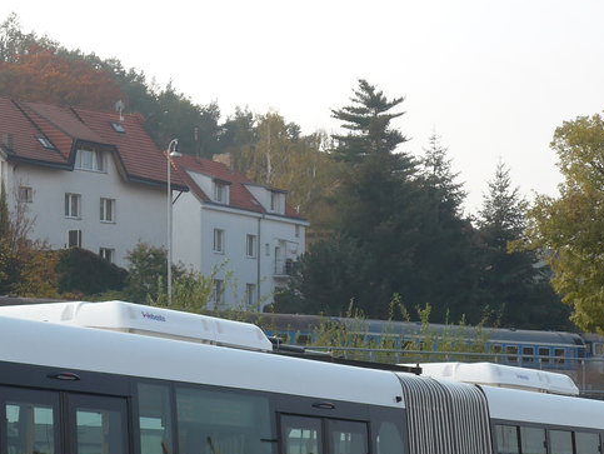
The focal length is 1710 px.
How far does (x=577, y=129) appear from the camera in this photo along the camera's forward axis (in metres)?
65.9

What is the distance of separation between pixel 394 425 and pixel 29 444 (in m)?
5.32

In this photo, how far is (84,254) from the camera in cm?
7549

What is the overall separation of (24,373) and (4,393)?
0.88ft

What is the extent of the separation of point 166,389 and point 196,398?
400 mm

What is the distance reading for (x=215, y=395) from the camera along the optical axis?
43.1 ft

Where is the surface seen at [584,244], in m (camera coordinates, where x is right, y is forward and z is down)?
(10.58, 65.34, 0.69)

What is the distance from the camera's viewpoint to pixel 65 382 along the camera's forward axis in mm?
11446

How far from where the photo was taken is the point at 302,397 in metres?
14.3

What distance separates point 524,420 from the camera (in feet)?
58.8

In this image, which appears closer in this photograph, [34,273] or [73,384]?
[73,384]

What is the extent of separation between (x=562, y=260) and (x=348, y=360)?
51689 mm

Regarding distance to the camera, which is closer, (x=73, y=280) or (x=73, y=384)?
(x=73, y=384)

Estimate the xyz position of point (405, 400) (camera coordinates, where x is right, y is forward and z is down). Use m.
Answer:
(0.96, 15.90, 1.61)

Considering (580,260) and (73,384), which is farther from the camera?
(580,260)

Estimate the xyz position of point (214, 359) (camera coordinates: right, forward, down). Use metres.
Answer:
(-0.68, 13.26, 1.03)

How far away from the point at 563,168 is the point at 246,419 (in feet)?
177

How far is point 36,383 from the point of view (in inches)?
440

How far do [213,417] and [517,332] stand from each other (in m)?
55.4

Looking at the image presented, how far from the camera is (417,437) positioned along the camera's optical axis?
15.9 metres

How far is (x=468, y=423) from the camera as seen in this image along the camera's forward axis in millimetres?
16931
